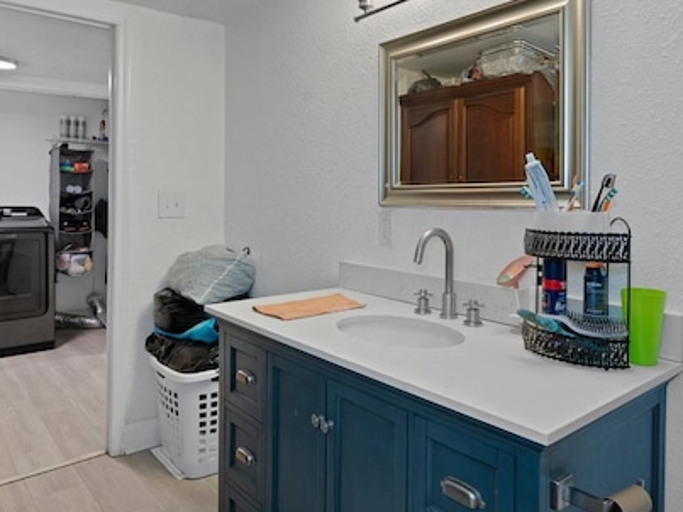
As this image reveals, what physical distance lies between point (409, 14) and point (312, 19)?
57 cm

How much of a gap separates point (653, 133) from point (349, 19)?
124cm

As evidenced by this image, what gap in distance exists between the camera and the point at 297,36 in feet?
7.55

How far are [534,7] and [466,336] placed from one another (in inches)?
34.7

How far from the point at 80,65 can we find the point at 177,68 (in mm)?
1836

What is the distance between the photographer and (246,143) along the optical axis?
2668 millimetres

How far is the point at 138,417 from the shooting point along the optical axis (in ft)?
8.99

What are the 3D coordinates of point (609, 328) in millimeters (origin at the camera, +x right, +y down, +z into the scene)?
(564, 151, 1130)

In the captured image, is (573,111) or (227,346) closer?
(573,111)

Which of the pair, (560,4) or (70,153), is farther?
(70,153)

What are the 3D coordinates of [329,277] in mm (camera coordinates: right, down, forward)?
(-41, 80, 2188)

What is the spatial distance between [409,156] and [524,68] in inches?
19.3

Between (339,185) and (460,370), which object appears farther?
(339,185)

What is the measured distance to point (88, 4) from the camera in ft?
8.08

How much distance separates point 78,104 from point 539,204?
4.99 meters

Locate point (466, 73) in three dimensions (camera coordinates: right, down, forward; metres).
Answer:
(0.37, -0.54, 1.60)

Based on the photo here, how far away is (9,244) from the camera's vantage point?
4241 mm

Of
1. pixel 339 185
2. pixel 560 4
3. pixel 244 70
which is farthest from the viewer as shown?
pixel 244 70

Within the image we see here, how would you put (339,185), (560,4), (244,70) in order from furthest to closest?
(244,70) > (339,185) > (560,4)

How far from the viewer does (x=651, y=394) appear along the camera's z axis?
113 centimetres

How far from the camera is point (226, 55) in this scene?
2808mm

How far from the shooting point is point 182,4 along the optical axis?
8.20 feet

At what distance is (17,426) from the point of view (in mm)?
3014
